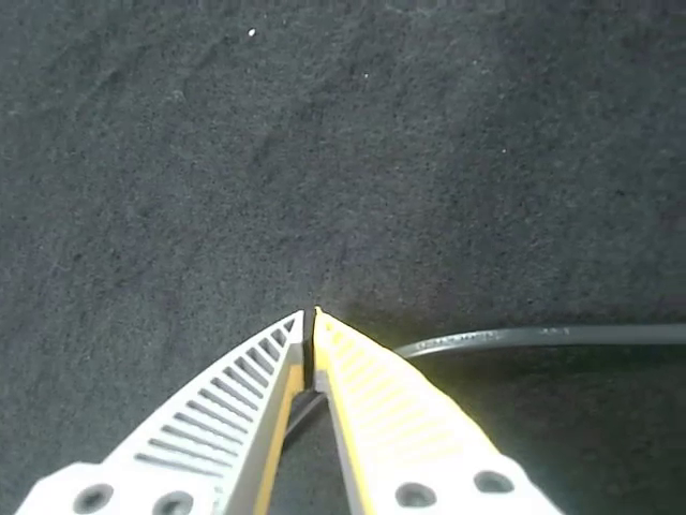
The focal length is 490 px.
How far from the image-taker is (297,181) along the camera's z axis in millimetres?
138

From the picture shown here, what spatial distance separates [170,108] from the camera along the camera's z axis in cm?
15.0

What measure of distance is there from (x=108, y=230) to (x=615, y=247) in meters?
0.14

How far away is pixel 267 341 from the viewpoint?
113mm

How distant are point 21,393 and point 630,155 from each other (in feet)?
0.64

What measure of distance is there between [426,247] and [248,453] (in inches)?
2.74

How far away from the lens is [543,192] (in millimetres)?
120

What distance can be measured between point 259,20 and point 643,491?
157 mm

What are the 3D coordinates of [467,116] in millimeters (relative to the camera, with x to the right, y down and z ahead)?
(35, -35, 126)

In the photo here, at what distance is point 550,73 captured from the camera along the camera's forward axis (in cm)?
12.0

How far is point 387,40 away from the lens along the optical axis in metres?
0.13

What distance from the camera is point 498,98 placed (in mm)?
124

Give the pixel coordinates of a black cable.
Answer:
(536, 338)

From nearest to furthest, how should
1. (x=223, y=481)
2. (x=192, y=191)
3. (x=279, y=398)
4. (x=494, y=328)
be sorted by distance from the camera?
(x=223, y=481) < (x=279, y=398) < (x=494, y=328) < (x=192, y=191)

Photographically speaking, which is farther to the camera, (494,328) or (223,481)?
(494,328)

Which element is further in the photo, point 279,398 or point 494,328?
point 494,328

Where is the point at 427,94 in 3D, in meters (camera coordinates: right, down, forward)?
(0.025, -0.041, 0.129)

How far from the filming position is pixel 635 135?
0.12m
